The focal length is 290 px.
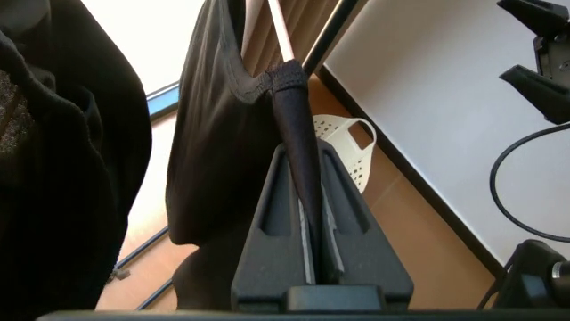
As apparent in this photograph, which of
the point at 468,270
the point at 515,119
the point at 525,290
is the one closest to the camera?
the point at 525,290

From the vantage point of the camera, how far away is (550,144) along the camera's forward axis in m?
1.126

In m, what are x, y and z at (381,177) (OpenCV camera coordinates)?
(0.563, 0.092, 1.640)

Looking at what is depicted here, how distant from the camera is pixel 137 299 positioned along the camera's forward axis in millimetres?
1026

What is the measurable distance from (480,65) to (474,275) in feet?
3.649

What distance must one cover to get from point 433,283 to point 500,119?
0.854 metres

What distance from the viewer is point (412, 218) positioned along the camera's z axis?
5.216 feet

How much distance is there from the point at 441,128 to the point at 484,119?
7.57 inches

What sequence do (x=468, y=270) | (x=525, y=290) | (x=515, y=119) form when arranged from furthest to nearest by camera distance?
(x=468, y=270) → (x=515, y=119) → (x=525, y=290)

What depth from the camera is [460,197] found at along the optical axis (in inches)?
59.95

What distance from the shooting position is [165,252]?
111.6cm

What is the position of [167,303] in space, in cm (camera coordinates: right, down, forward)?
(-41.8, 51.8, 104.9)

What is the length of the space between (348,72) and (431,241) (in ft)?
3.394

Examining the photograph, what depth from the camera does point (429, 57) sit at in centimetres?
129.0

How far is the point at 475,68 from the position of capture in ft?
3.885

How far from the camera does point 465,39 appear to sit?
1.165m

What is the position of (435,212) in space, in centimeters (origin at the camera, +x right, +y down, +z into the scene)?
(87.8, 29.3, 165.4)

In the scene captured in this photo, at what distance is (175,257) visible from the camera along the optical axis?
1.119m

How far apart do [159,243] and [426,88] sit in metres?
1.362

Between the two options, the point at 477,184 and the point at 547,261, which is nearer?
the point at 547,261

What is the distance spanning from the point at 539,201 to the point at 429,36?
871mm

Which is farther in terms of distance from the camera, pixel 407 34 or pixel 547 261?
pixel 407 34

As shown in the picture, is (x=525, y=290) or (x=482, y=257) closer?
(x=525, y=290)
